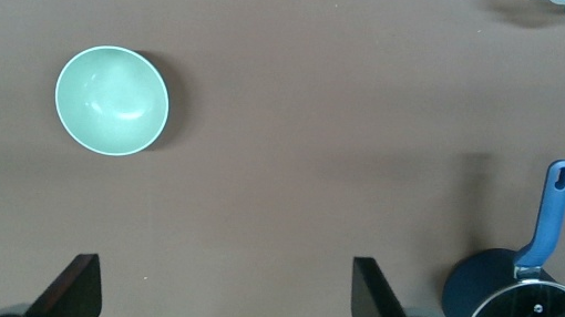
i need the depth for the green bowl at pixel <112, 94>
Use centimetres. 49.7 cm
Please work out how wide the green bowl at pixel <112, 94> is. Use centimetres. 12.4 cm
